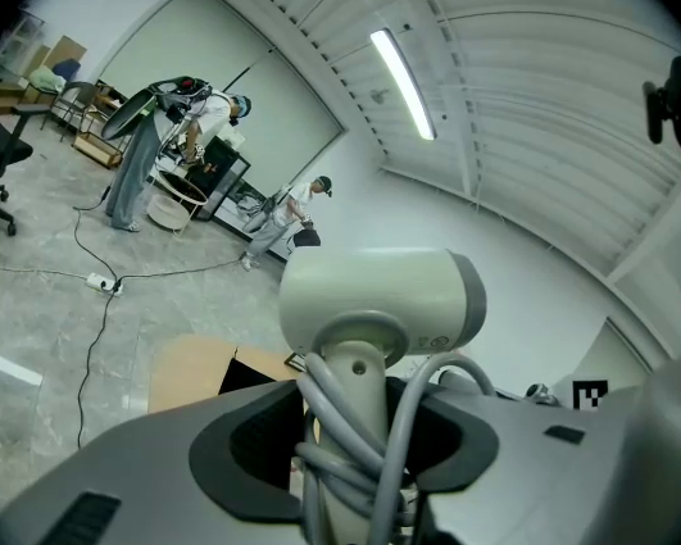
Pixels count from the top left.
The camera sees pixel (407,239) at a depth of 8.6 feet.
The estimated depth of the hair dryer at (380,303) from the camera is 0.3 feet.
As for pixel (464,191) and pixel (367,134), the farther away is pixel (367,134).
From the lens, the bag at (244,375) is about 2.0 feet away.
